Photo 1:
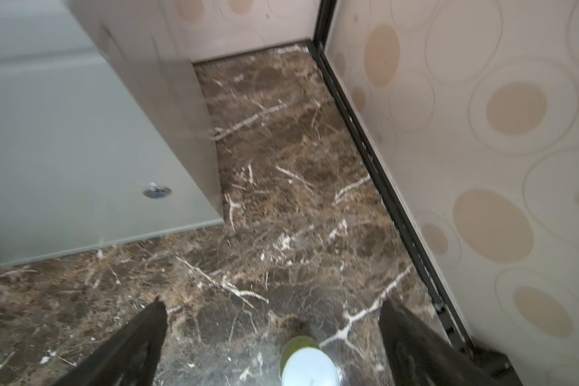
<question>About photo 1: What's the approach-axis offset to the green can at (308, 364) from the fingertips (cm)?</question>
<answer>9.7 cm</answer>
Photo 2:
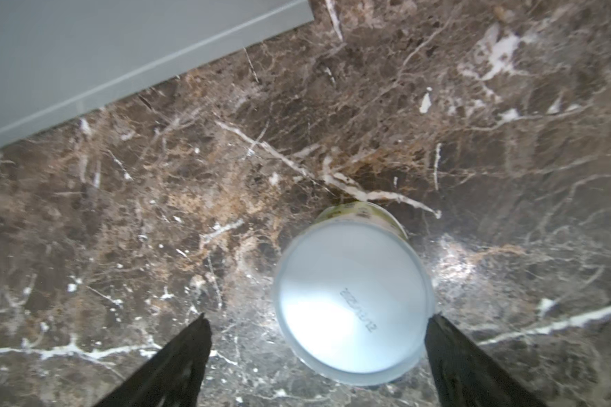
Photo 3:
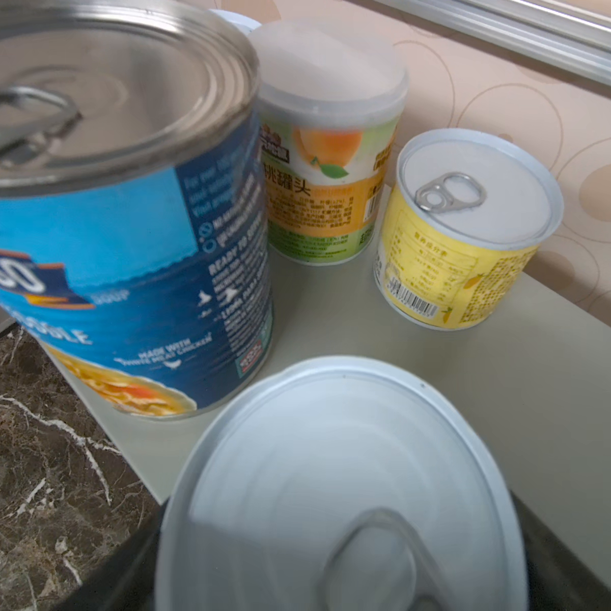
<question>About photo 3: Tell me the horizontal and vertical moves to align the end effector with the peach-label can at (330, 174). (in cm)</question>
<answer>left 0.3 cm, up 6.7 cm</answer>
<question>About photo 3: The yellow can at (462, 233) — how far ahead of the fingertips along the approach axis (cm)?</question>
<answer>7.1 cm</answer>
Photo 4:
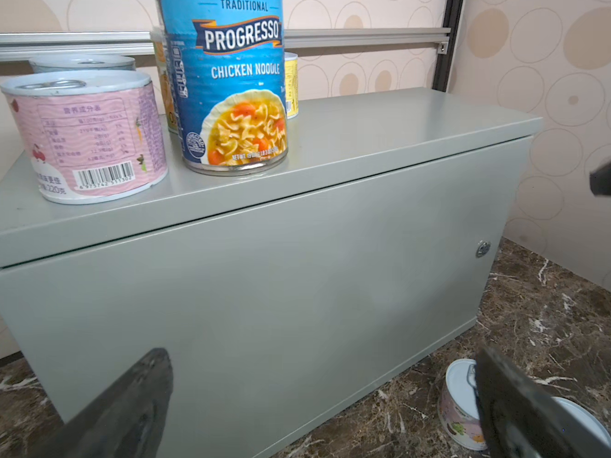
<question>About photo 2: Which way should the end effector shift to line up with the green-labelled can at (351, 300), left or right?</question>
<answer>right</answer>
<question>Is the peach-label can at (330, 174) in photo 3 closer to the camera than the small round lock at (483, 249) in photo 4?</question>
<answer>yes</answer>
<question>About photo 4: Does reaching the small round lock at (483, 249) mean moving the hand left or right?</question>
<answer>right</answer>
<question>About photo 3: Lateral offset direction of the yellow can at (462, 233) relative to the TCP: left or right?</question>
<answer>right</answer>
